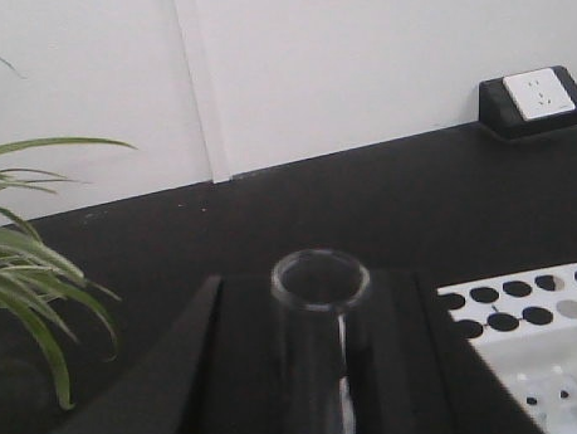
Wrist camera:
- How far does the camera sit from the spot at (523, 186)? A rough figure will do. Reply in plain English.
- Seen from the camera, the spot at (523, 186) lies at a depth of 82cm.
- depth of the spot at (156, 199)
A rough figure will do. Reply in plain English.
- The estimated depth of the spot at (156, 199) from the camera is 91cm.
- So how far away from us is the spot at (351, 233) in this picture? A rough figure will do. Reply in plain English.
- From the viewpoint of this photo, the spot at (351, 233) is 78cm away.
- does the spot at (332, 279) sit closer to the lens than the spot at (208, 414) does
- No
- If I'm looking through this camera, how far away is the spot at (576, 55)? A rough figure will do. Reply in plain English.
- From the lens, the spot at (576, 55) is about 100cm away.
- distance camera the spot at (316, 103)
A rough figure will do. Reply in plain English.
- The spot at (316, 103) sits 93cm from the camera.
